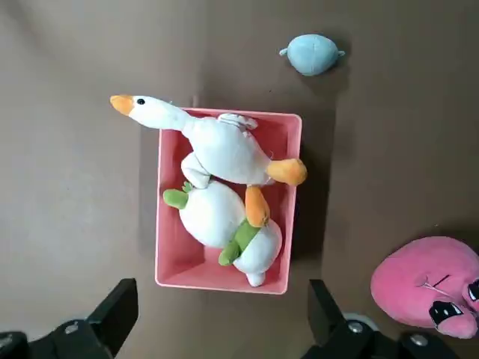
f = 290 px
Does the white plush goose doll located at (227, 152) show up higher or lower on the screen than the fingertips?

Higher

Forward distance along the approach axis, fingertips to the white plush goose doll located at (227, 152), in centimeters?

About 34.4cm

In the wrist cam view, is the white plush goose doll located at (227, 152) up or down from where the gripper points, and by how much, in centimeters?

Up by 6.2cm

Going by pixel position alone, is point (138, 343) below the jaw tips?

Yes

